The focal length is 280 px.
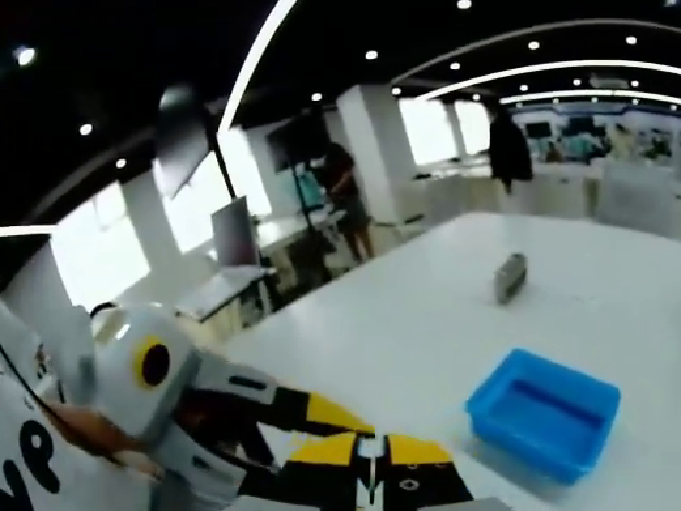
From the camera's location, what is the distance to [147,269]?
3399 mm

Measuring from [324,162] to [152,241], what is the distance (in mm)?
2850

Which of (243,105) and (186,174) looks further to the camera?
(243,105)

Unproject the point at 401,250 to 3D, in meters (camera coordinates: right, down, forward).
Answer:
(0.217, -0.021, 0.971)

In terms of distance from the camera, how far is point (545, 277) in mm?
515

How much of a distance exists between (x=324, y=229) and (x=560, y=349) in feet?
7.371

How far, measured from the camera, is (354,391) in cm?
40.7

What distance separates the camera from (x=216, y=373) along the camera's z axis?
0.157 meters

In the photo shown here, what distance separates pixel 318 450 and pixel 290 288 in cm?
284.5

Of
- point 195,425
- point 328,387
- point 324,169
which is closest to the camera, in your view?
point 195,425

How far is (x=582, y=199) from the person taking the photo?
176.4cm

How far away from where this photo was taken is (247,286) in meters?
0.777

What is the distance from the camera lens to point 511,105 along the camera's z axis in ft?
14.613

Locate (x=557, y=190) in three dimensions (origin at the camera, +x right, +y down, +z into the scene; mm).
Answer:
(1977, -711, 1961)

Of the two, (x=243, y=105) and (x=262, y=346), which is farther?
(x=243, y=105)

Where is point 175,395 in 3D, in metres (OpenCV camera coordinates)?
(-0.100, 0.076, 0.127)

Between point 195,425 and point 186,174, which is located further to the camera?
point 186,174

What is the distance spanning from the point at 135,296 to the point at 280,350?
4036 mm

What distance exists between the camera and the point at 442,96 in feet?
17.031

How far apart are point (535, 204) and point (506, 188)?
34.2cm

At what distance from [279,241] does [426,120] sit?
4.569 metres

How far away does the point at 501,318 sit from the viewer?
17.72 inches

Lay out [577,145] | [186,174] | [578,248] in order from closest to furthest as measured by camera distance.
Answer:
[578,248], [186,174], [577,145]
